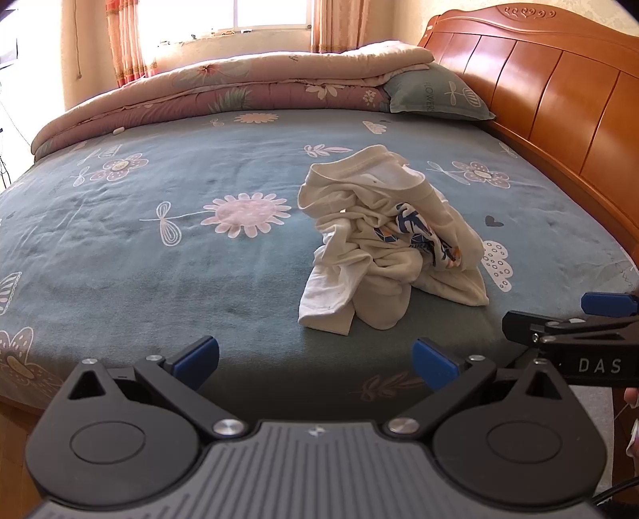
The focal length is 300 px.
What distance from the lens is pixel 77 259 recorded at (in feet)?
1.223

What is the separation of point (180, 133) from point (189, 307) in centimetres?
73.4

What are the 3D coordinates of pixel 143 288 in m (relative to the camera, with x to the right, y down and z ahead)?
(-0.225, 0.024, 0.341)

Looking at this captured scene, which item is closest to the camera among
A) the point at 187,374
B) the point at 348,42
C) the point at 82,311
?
the point at 187,374

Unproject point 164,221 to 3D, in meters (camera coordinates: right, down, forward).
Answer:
(-0.252, -0.080, 0.445)

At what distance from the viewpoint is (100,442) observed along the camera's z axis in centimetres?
4.4

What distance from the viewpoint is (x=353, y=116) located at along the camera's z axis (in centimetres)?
92.8

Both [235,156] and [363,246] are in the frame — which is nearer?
[363,246]

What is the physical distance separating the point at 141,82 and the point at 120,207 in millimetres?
820

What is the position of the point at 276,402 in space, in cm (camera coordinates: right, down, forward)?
(-4.2, 13.8, 28.6)

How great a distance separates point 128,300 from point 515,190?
79.8cm

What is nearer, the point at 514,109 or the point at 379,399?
the point at 379,399

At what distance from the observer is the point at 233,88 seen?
94.3cm

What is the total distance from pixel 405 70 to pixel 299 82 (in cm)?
43.1

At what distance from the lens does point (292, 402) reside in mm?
288

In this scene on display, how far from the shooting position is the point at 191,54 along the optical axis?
6.275 feet

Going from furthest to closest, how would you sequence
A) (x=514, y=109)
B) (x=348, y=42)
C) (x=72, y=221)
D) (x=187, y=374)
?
(x=348, y=42) → (x=514, y=109) → (x=72, y=221) → (x=187, y=374)

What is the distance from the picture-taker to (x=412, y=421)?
2.46 inches

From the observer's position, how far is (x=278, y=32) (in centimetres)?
194.5

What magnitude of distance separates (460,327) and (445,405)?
0.939 feet

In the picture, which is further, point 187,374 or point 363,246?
point 363,246

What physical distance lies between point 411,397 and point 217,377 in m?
0.218

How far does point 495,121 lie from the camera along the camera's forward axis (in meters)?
0.916
